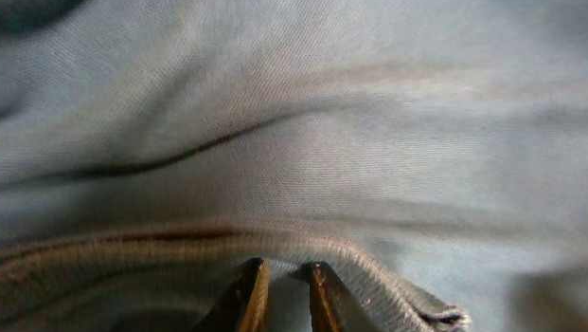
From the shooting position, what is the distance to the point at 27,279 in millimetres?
95

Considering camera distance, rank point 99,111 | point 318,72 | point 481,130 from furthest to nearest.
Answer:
1. point 481,130
2. point 318,72
3. point 99,111

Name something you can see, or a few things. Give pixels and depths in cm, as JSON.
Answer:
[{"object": "cloth", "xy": [319, 137], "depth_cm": 12.0}]

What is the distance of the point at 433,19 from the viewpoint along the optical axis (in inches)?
5.46

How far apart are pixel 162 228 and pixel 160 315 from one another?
31 millimetres

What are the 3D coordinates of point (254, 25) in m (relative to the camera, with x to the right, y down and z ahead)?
(-0.015, -0.053, 0.115)

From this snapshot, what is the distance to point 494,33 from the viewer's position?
0.147 meters

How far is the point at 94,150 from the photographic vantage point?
9.8cm

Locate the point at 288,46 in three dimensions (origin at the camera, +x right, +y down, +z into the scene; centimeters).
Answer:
(-0.2, -4.6, 11.9)

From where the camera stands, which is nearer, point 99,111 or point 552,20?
point 99,111

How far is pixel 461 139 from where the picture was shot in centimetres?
13.9

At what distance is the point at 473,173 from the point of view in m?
0.139

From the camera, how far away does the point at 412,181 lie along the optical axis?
0.130 m

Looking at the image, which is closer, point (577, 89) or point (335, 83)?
point (335, 83)

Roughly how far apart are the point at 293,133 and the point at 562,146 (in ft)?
0.456

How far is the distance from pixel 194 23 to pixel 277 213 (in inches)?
2.87

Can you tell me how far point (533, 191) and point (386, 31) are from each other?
4.05 inches

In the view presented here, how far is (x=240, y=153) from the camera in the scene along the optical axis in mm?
113
